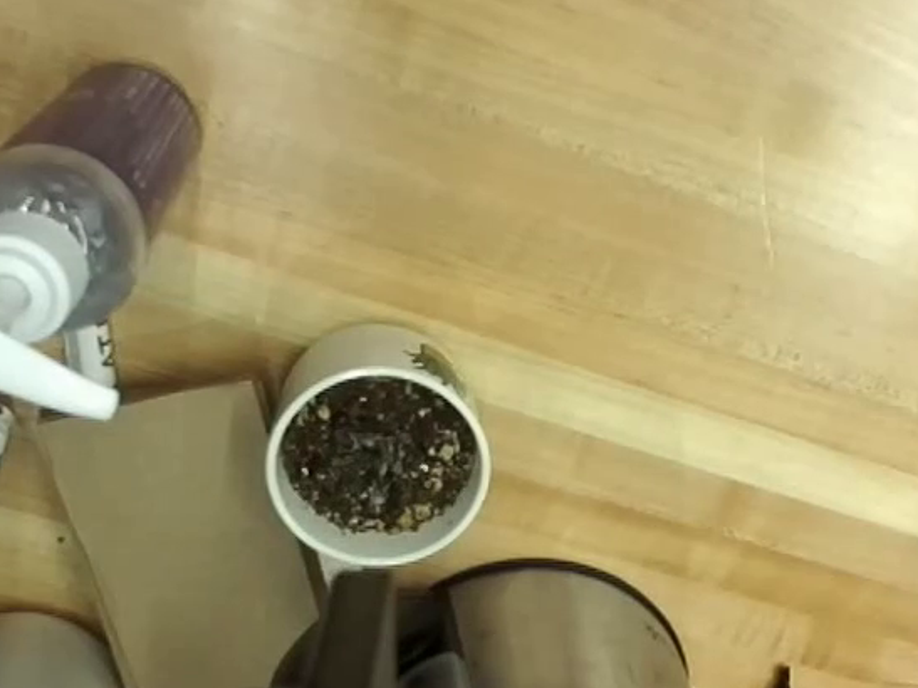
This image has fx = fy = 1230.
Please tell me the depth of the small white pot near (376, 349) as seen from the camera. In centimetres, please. about 44.1 cm
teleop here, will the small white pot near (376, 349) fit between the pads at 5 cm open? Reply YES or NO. NO
